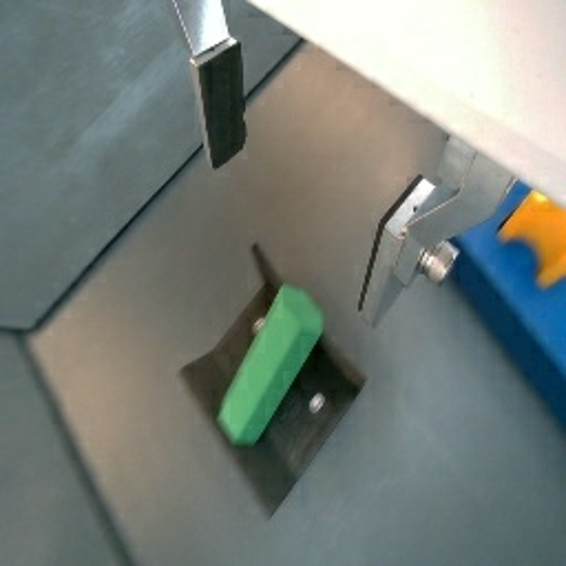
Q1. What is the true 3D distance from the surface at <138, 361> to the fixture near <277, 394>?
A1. 0.163 meters

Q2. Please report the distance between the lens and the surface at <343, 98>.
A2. 0.399 meters

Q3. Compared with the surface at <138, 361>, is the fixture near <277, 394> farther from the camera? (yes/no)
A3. no

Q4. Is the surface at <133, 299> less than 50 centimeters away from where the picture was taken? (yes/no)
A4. yes

